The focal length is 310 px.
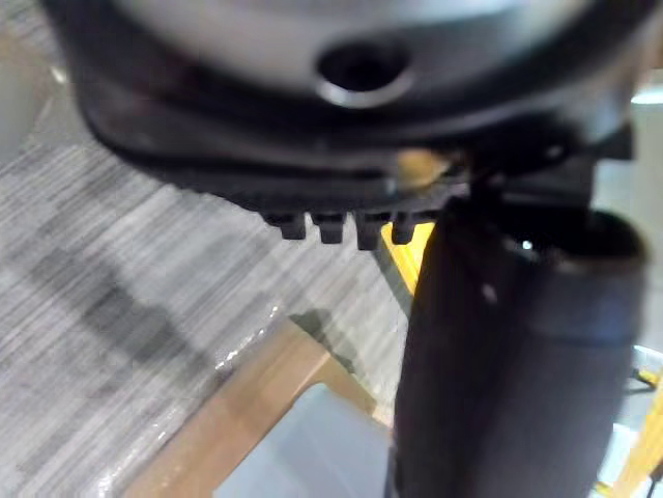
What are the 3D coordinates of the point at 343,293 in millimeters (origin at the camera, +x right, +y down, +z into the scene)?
(-6, 100, 1104)

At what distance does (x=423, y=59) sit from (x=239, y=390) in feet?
2.755

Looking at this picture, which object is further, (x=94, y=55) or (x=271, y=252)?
(x=271, y=252)

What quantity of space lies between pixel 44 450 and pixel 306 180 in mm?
978

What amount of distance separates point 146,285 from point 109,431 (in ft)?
1.237

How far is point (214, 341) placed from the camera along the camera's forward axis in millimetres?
842

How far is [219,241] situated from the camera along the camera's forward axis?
0.753 metres

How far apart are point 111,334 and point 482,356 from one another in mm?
829

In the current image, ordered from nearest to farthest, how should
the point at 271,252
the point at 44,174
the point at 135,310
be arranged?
the point at 44,174 < the point at 135,310 < the point at 271,252

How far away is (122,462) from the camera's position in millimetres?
785

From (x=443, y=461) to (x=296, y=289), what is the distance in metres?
0.920

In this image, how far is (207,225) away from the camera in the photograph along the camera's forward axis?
2.372 ft

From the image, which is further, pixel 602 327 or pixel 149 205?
pixel 149 205

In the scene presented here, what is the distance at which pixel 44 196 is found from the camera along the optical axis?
1.755ft

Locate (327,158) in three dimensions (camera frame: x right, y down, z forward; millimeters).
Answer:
(-3, -17, 50)

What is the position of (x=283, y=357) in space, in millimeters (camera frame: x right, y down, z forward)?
(-153, 227, 765)

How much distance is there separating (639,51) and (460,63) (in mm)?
24

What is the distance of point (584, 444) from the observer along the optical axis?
4.5cm

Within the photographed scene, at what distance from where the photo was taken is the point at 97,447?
0.734 metres

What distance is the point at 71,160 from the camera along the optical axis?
54.2 centimetres

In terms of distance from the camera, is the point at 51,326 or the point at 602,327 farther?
the point at 51,326

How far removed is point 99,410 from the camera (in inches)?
27.90

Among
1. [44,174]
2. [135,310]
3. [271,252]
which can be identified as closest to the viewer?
[44,174]
